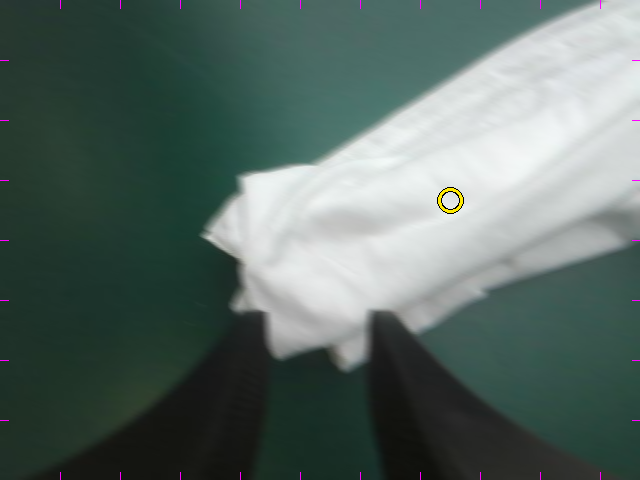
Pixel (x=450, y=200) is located 17.6 cm from the end effector's fingertips.
